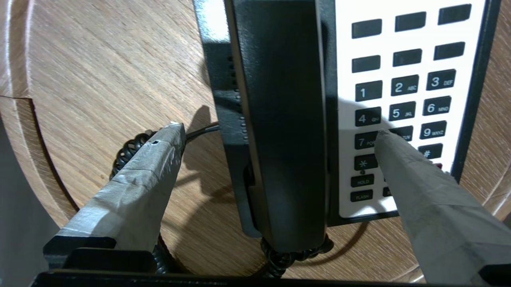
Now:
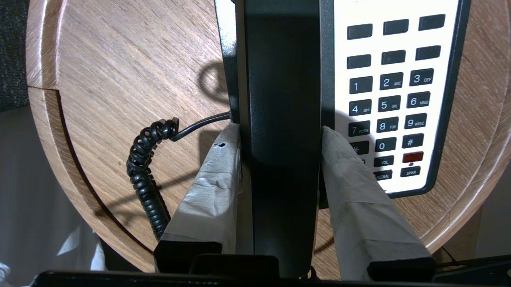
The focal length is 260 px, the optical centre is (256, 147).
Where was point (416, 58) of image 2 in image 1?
[435, 57]
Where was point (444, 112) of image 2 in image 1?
[467, 119]
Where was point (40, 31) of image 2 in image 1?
[6, 35]
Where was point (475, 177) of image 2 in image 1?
[496, 189]
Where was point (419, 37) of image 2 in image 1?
[439, 32]
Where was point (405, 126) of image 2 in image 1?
[421, 137]
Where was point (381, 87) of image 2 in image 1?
[393, 93]
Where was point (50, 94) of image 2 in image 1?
[23, 104]
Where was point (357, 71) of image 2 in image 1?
[364, 75]
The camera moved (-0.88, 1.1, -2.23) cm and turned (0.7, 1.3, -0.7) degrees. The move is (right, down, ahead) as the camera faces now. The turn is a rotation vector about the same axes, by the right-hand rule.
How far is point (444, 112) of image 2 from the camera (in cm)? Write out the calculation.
In image 1: (467, 119)
Lens distortion: small
Corrected for the turn = (467, 119) rotated by (-0.7, -1.3, 0.7) degrees = (457, 125)
Shift in x = 457 - 444 = 13 px
Pixels from centre = 457 - 256 = 201 px
Depth = (focal length · move right - pixels from centre · move ahead) / shift = (260 · (-0.88) - 201 · (-2.23)) / 13 = (-228.8 - (-448.23)) / 13 = 219.43 / 13 = 16.9 cm
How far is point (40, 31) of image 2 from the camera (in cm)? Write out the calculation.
In image 1: (6, 35)
Lens distortion: small
Corrected for the turn = (6, 35) rotated by (-0.7, -1.3, 0.7) degrees = (-3, 33)
Shift in x = -3 - 40 = -43 px
Pixels from centre = -3 - 256 = -259 px
Depth = (focal length · move right - pixels from centre · move ahead) / shift = (260 · (-0.88) - (-259) · (-2.23)) / (-43) = (-228.8 - 577.57) / (-43) = -806.37 / (-43) = 18.8 cm
